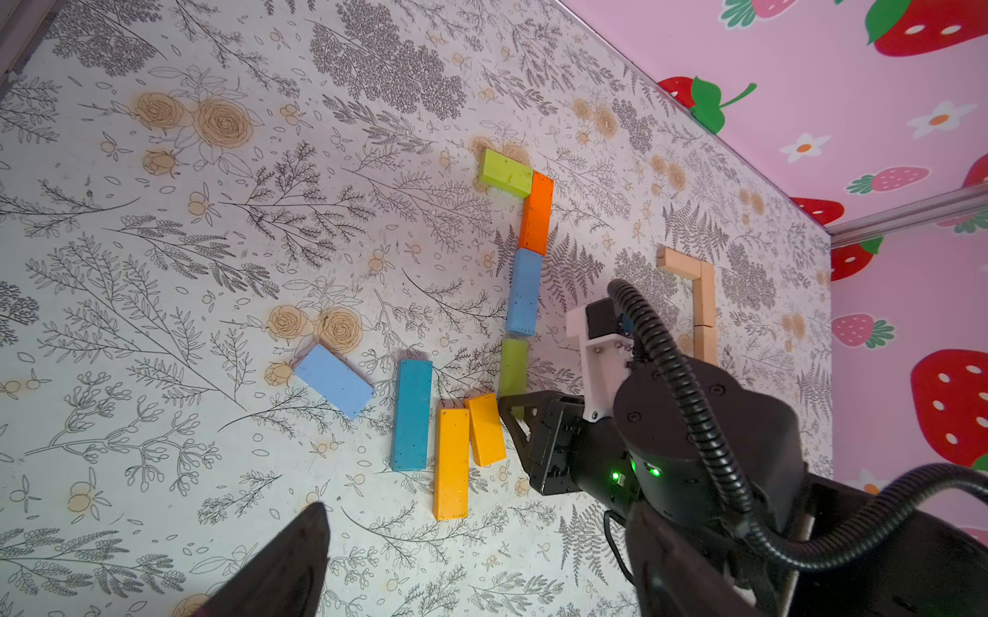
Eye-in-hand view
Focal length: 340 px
State the distance between the gripper fingertips and the long yellow block at pixel (x=451, y=464). I need it in inches. Just the number. 9.0
